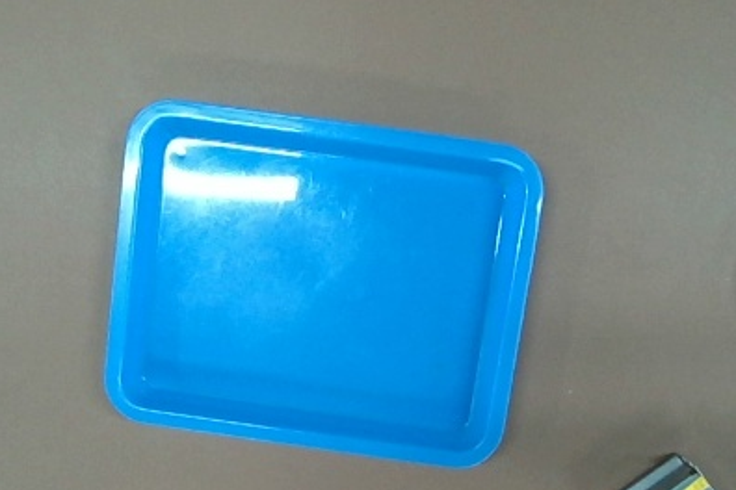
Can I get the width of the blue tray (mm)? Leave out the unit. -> 336
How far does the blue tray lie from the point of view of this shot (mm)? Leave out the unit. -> 610
